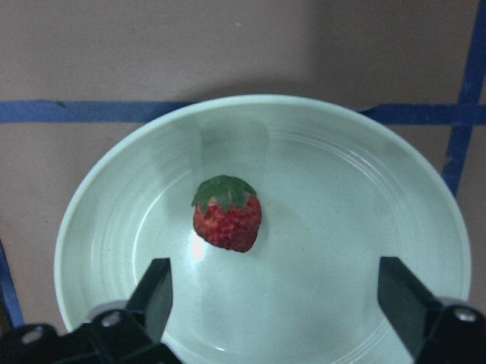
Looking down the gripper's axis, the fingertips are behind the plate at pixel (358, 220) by 0.8 in.
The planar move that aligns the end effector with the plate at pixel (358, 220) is 1.6 in right and 0.6 in up.
